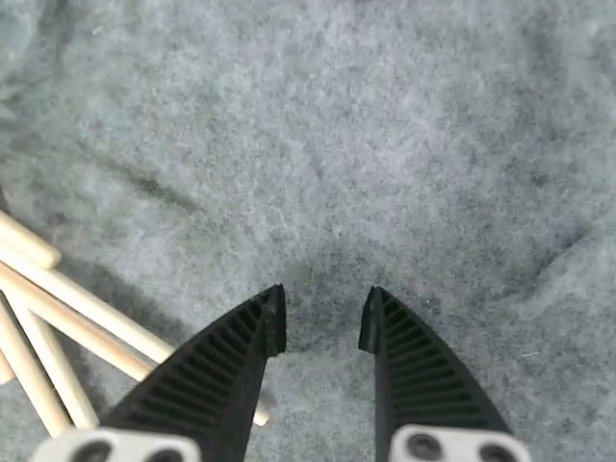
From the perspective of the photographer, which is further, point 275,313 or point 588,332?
point 588,332

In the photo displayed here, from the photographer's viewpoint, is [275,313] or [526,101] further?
[526,101]

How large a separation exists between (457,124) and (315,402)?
9.7 cm

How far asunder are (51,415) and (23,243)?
50mm

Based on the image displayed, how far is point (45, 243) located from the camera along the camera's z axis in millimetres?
122

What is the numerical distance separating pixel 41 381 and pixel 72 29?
3.95 inches

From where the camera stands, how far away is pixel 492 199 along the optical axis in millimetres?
137

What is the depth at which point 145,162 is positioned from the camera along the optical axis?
127 mm

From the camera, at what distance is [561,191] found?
5.43 inches

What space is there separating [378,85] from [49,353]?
0.12 meters

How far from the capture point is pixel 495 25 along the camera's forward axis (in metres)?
0.13

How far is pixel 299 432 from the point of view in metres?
0.14

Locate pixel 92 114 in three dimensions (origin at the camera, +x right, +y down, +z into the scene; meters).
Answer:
(-0.065, -0.034, 0.125)

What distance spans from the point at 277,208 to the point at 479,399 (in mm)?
76

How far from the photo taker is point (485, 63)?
0.438 feet

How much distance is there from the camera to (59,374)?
0.406ft

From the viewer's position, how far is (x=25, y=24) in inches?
4.80

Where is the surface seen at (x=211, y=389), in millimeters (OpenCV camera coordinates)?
(-21, 32, 87)

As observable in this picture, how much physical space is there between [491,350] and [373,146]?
7.5cm

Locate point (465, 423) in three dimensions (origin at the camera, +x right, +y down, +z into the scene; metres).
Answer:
(0.027, 0.035, 0.079)
